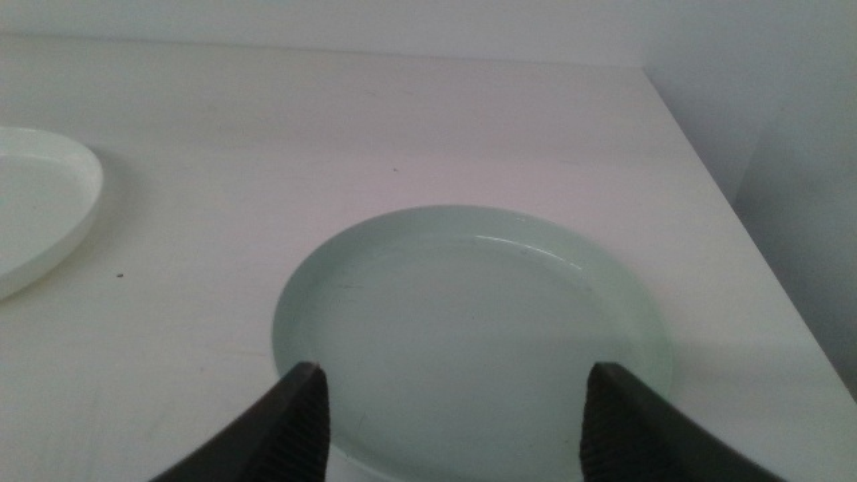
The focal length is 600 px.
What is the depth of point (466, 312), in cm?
32.0
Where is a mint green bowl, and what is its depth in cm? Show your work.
Pixel: (468, 322)
Edge pixels: (272, 344), (670, 344)
Span in pixels = 670 - 272 = 398 px
Actual span ≈ 18.8 cm
Distance from the camera = focal length × actual span / span in pixels = 600 × 18.8 / 398 = 28.3 cm
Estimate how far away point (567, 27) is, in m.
0.581
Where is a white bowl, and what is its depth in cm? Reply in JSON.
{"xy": [32, 201], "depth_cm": 37.5}
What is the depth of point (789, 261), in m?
0.577
